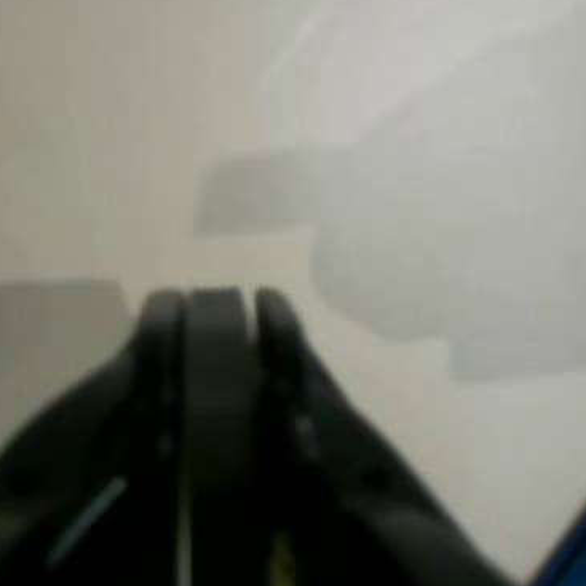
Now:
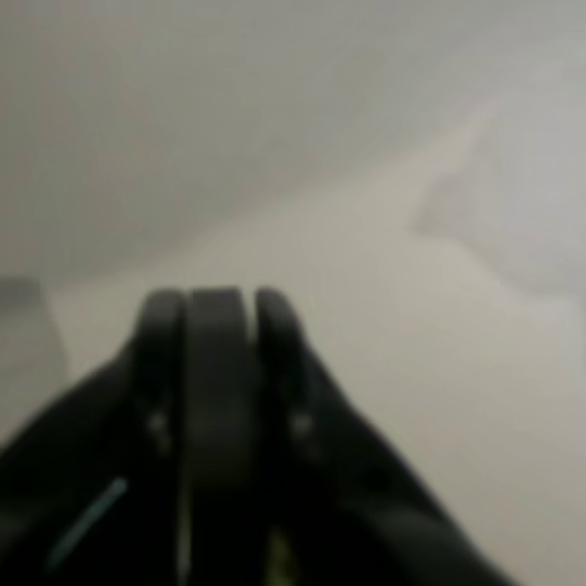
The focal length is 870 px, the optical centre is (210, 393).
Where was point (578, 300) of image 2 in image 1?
[318, 84]
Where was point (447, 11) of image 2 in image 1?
out of view
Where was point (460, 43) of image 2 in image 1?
out of view
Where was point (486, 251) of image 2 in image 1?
[186, 25]
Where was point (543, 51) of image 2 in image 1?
out of view
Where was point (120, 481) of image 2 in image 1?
on the gripper
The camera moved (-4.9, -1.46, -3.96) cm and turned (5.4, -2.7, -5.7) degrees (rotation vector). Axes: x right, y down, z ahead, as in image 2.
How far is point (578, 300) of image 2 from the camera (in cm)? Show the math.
Same point in image 1: (318, 84)
Lens distortion: small
Without the rotation = (318, 84) rotated by (-5.4, 2.7, 5.7) degrees = (382, 185)
Parallax in x = 382 - 578 = -196 px
Pixels from centre = 382 - 210 = 172 px
Depth = (focal length · move right - pixels from centre · move ahead) / parallax = (870 · (-4.9) - 172 · (-3.96)) / (-196) = (-4263 - (-681.12)) / (-196) = -3581.88 / (-196) = 18.3 cm
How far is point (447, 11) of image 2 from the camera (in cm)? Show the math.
Same point in image 1: out of view, so can't triangulate
Depth ≈ 17.1 cm
